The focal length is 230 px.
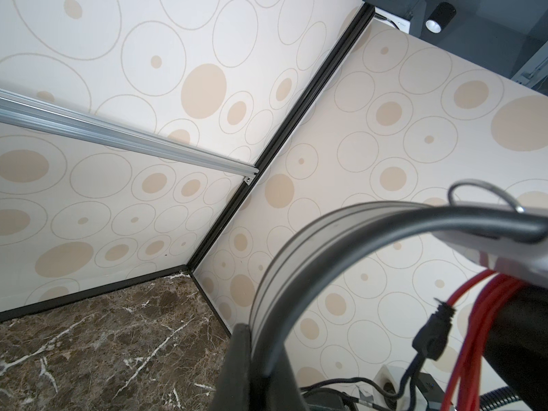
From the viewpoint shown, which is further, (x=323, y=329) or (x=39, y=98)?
(x=323, y=329)

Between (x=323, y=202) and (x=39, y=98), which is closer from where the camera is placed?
(x=39, y=98)

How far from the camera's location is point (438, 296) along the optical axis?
57.0cm

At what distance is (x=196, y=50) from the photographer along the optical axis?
1.270 ft

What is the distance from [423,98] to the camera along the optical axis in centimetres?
58.9

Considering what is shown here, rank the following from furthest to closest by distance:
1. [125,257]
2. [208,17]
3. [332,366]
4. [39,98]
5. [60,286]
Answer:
[332,366], [125,257], [60,286], [208,17], [39,98]

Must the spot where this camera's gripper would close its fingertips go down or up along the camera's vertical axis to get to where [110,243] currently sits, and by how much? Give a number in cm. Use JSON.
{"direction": "down", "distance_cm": 3.8}

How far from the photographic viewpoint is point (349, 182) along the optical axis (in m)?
0.657

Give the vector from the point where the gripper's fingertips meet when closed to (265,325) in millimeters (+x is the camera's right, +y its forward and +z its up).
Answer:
(6, -25, 18)

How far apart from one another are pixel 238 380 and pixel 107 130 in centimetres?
40.4

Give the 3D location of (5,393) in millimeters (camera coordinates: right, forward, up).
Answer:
(-452, 347, -296)

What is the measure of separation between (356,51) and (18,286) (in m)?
0.960

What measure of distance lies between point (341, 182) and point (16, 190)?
68.3cm

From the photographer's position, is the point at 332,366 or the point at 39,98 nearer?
the point at 39,98

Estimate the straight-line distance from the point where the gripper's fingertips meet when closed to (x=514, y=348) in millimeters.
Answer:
138

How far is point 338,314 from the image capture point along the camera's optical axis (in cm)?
66.4

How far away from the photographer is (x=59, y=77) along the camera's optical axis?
11.01 inches

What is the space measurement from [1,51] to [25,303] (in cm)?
48.5

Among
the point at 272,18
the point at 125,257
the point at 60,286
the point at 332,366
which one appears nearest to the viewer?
the point at 272,18

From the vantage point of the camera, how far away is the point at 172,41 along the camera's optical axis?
1.155 feet

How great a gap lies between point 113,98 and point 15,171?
0.575ft

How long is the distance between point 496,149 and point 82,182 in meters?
0.836

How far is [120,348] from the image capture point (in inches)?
19.94

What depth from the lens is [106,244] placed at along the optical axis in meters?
0.529

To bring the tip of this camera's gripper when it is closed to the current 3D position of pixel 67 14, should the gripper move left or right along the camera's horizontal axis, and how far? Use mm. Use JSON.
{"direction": "left", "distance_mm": 235}

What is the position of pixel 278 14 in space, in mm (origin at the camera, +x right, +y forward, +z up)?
(8, 460, 355)

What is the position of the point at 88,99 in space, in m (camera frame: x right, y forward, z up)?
(-0.276, 0.319, 0.147)
